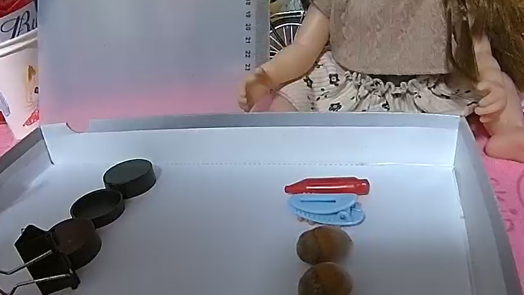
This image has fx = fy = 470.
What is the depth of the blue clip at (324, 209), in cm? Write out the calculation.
Physical size ~ 3.6 cm
Edge pixels: (291, 209), (362, 209)
Size in pixels = 362 - 291 = 71 px
Depth = focal length * physical size / size in pixels = 470 * 3.6 / 71 = 23.8 cm
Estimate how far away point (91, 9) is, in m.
0.340
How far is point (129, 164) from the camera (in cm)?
28.0
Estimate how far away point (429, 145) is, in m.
0.267
